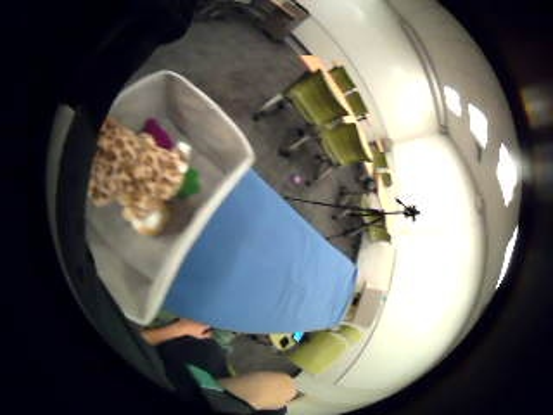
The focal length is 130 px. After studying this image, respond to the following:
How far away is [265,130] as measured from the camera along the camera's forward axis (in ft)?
4.413

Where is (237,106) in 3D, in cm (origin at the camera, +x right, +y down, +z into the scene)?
(-44.2, -96.2, 111.8)

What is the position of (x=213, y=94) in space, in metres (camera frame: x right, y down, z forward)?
(-0.659, -1.037, 0.953)

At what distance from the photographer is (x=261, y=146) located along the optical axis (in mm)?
1287

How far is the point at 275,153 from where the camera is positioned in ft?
4.569

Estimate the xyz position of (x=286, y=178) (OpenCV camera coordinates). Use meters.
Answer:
(0.059, -0.230, 1.428)

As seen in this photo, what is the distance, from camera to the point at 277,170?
1.377m

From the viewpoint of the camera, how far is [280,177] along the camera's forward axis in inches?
54.73

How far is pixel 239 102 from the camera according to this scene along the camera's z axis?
1.131m

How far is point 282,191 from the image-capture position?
4.509 ft

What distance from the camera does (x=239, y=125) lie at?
112.4 centimetres

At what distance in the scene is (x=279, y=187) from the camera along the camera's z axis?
1.354 metres
